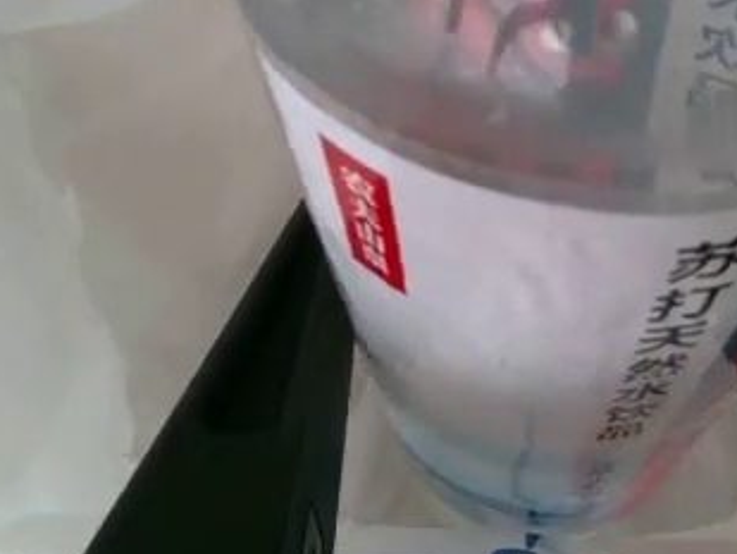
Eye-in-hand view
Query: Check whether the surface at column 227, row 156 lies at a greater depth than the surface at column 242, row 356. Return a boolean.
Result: true
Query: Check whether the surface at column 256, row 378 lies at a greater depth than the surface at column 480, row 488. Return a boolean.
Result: false
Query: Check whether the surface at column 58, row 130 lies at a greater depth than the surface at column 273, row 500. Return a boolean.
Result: true
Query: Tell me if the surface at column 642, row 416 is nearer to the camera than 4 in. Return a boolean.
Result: true
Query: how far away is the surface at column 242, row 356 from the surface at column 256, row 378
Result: Around 0.1 in, point to point.
